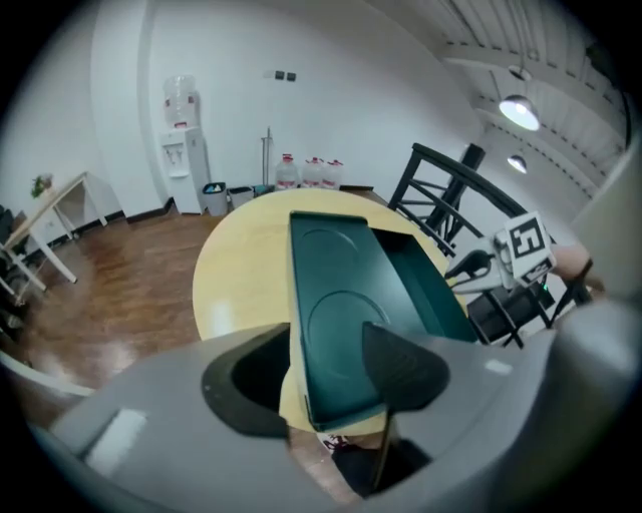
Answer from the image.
[INFO] sensor-to-point (x=354, y=340) distance: 12.2 centimeters
[INFO] point (x=373, y=163) distance from lens: 200.9 centimeters
[INFO] lens-to-point (x=201, y=223) distance: 119.3 centimeters
[INFO] distance from point (x=201, y=223) to point (x=320, y=161): 143.4 centimeters
